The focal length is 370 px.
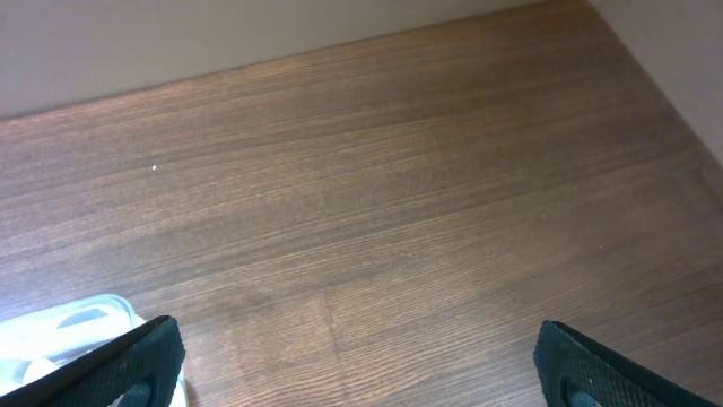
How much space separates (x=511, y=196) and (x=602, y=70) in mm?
245

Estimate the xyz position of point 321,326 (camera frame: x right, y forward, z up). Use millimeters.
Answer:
(-34, 333, -113)

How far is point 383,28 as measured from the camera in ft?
1.541

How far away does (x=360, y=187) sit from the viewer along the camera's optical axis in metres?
0.391

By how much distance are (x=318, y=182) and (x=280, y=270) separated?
0.327 ft

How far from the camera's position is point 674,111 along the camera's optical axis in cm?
46.1

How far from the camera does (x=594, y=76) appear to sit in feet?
1.562

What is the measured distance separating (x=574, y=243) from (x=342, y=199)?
0.811 ft

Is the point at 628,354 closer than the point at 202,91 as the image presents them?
Yes

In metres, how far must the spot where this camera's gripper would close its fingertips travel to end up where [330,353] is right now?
0.252

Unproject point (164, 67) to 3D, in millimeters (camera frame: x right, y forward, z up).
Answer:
(-217, 407, 151)

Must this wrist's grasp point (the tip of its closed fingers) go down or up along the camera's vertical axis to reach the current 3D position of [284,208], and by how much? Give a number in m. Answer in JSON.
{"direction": "up", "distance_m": 0.028}

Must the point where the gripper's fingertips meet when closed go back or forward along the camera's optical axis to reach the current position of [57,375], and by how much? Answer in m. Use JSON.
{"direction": "back", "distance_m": 0.032}

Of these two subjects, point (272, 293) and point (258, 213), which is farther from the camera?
point (258, 213)

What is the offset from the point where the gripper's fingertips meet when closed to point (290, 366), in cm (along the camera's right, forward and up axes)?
(-5.9, 22.4, -10.9)

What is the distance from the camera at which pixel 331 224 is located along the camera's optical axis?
0.372 m

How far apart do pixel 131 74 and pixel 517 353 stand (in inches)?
19.28

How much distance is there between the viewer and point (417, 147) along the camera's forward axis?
0.415 metres

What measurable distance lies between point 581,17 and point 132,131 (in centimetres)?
60.8

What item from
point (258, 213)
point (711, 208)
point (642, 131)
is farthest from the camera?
point (642, 131)

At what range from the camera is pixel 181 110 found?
41.3 centimetres

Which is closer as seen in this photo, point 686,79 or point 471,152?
point 471,152

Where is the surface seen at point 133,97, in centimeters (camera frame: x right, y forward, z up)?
(-25.7, 41.6, 11.9)

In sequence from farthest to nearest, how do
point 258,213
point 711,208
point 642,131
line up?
point 642,131 → point 711,208 → point 258,213

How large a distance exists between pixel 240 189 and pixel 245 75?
5.96 inches

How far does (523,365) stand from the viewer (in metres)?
0.331

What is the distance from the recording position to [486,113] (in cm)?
44.0
